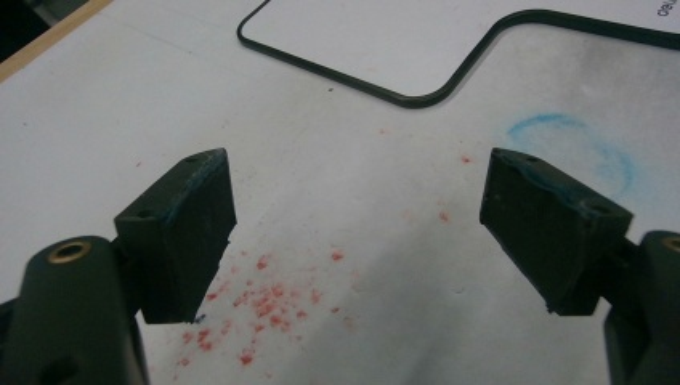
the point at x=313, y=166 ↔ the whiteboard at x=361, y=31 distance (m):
0.095
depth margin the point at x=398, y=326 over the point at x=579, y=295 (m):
0.046
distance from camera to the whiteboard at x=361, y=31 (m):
0.205
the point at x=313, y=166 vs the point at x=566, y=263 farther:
point at x=313, y=166
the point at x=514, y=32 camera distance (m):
0.180
